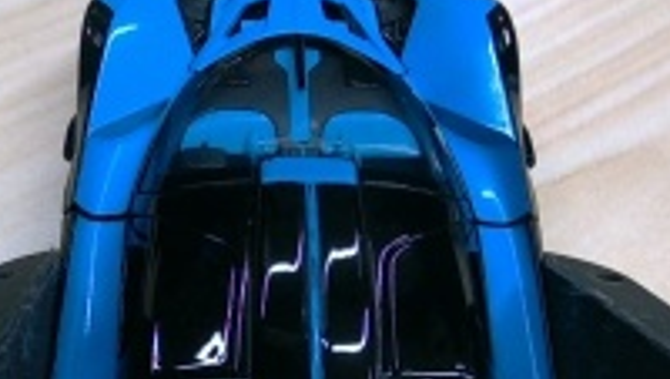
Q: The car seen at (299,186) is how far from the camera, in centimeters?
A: ~8.2 cm
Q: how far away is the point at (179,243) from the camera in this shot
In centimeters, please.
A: ~8.0 cm
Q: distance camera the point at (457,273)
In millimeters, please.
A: ~84 mm
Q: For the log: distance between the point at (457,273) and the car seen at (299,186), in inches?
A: ~0.8 in
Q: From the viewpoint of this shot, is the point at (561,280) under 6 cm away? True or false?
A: false
